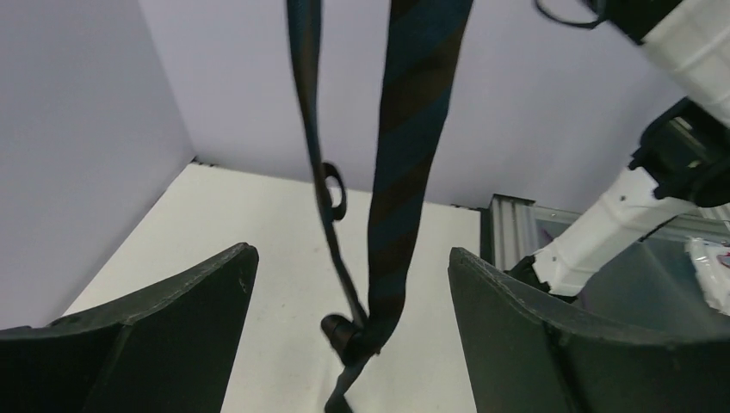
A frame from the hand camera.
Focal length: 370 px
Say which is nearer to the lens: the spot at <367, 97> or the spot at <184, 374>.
the spot at <184, 374>
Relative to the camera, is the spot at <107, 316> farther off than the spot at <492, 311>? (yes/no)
no
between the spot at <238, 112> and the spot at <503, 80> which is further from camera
the spot at <238, 112>
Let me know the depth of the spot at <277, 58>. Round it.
72 cm
